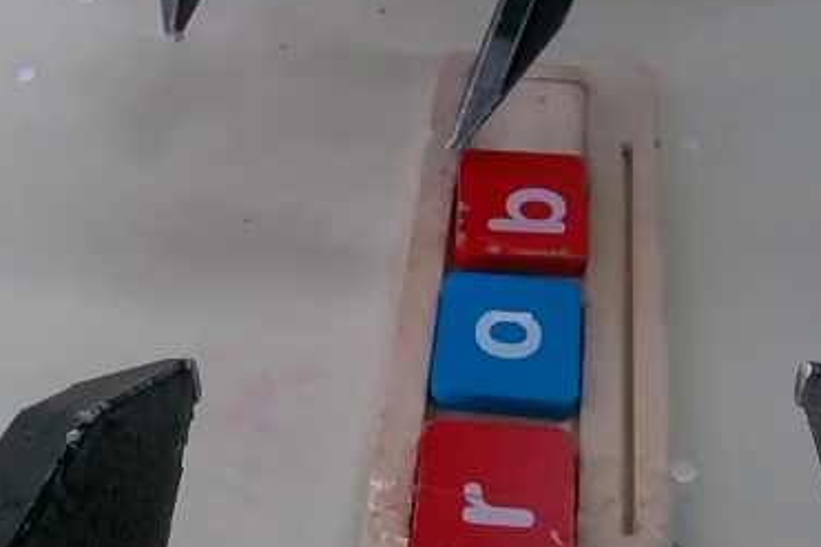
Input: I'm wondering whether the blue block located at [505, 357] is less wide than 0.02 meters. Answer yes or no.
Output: no
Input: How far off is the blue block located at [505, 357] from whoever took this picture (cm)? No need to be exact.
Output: 19 centimeters
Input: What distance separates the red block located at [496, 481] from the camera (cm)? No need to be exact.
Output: 17 centimeters
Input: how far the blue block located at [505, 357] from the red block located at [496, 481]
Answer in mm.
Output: 28 millimeters
